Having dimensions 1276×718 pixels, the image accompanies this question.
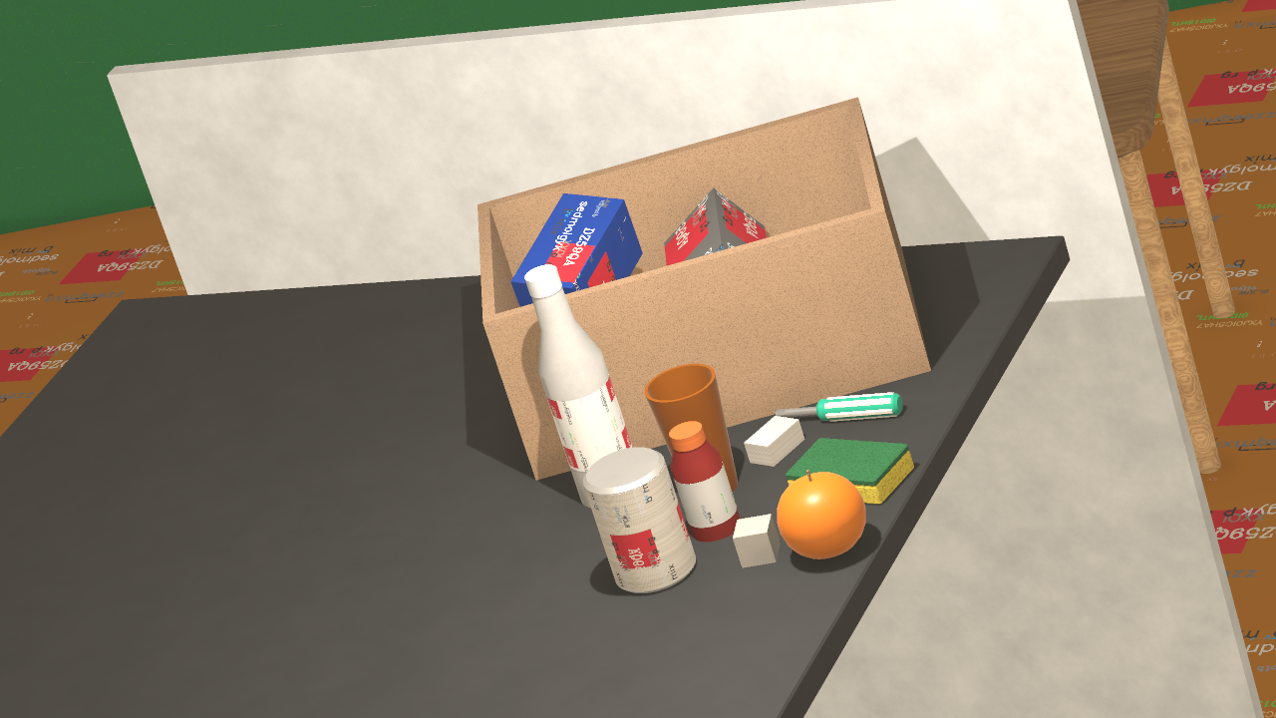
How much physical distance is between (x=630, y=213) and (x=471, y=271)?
1.554 feet

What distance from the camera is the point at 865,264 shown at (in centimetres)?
419.4

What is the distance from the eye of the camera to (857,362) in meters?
4.24

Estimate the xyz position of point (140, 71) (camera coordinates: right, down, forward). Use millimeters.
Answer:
(-529, -306, 4898)

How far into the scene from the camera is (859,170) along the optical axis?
14.516ft

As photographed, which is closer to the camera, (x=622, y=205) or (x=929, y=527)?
(x=622, y=205)

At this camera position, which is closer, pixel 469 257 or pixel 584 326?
pixel 584 326

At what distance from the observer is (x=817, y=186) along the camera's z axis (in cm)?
443.0

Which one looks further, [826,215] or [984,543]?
[984,543]

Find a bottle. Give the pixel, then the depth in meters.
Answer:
(574, 380), 4.130 meters

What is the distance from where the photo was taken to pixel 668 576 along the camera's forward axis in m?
4.02

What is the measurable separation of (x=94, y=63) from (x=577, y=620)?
10.187 ft

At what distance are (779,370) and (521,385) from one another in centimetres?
23.7

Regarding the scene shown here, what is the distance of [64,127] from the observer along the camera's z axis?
702.1cm

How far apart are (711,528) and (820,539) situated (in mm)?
147

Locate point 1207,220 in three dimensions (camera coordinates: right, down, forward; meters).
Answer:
(0.709, -0.172, 5.731)

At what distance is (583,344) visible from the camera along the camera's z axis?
162.70 inches

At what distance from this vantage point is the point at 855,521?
3.97 metres
